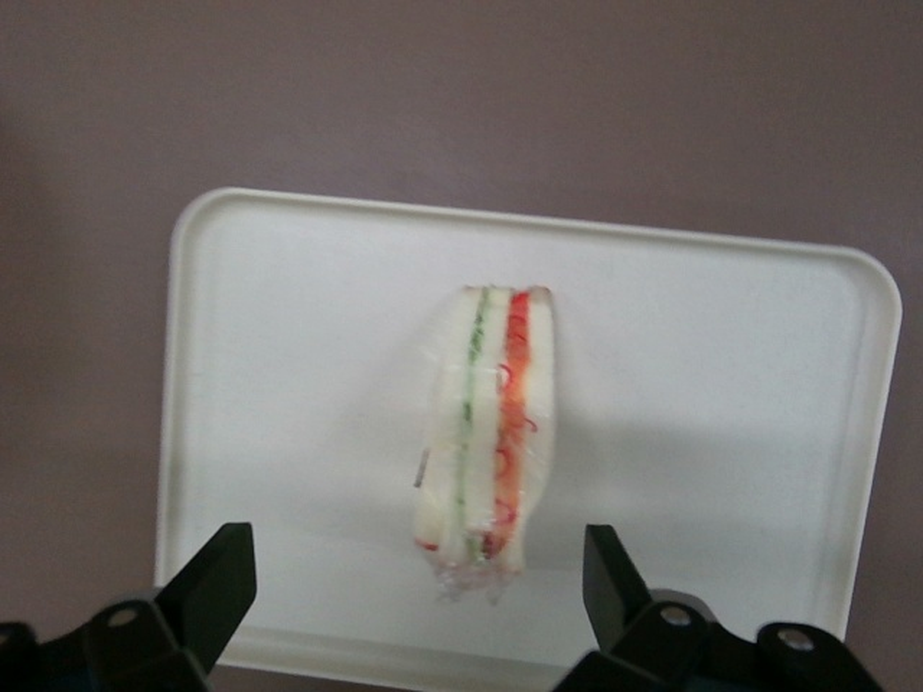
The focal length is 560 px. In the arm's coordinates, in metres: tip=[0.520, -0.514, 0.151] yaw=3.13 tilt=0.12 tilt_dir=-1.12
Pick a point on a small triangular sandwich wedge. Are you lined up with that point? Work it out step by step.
Small triangular sandwich wedge: at (482, 433)
Where the gripper would land: (450, 451)
Error right in the image ≈ 0.015 m
Error up in the image ≈ 0.008 m
Image right, in the arm's axes = (cos(yaw), sin(yaw)) = (cos(3.13), sin(3.13)) = (-1.000, 0.012)
Image up, in the arm's axes = (-sin(yaw), cos(yaw)) = (-0.012, -1.000)
Move = error right × image right + error up × image up = 0.015 × (-1.000, 0.012) + 0.008 × (-0.012, -1.000) = (-0.015, -0.008) m
New position = tip + move = (0.520, -0.514) + (-0.015, -0.008) = (0.505, -0.522) m
Distance to move = √((-0.015)² + (-0.008)²) = 0.017 m
Lined up (within 0.02 m)? 0.017 < 0.02, so yes
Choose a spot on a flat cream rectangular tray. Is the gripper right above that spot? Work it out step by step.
Flat cream rectangular tray: at (258, 375)
Where the gripper would land: (450, 451)
Error right in the image ≈ -0.110 m
Error up in the image ≈ 0.033 m
Image right, in the arm's axes = (cos(yaw), sin(yaw)) = (cos(3.13), sin(3.13)) = (-1.000, 0.012)
Image up, in the arm's axes = (-sin(yaw), cos(yaw)) = (-0.012, -1.000)
Move = error right × image right + error up × image up = -0.110 × (-1.000, 0.012) + 0.033 × (-0.012, -1.000) = (0.110, -0.034) m
New position = tip + move = (0.520, -0.514) + (0.110, -0.034) = (0.630, -0.548) m
Distance to move = √(0.110² + (-0.034)²) = 0.115 m
Lined up (within 0.02 m)? 0.115 ≥ 0.02, so no
